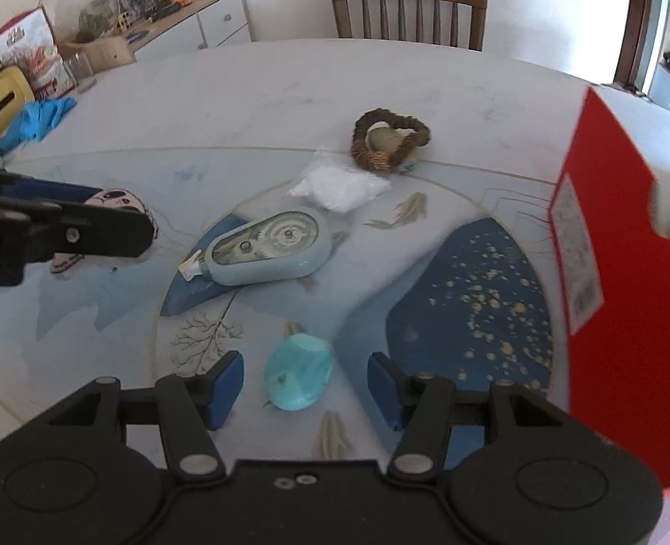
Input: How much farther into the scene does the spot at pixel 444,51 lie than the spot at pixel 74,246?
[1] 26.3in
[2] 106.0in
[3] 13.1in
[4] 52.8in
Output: 3
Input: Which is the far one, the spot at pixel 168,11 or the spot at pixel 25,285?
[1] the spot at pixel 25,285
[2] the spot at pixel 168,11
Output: 2
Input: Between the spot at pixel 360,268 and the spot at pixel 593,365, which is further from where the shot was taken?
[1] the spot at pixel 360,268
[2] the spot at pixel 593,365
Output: 1
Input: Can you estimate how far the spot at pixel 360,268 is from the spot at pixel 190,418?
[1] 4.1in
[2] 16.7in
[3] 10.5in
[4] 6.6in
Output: 4
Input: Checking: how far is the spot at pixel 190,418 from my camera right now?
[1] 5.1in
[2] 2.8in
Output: 2
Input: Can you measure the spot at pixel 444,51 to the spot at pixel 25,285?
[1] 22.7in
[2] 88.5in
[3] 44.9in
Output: 1
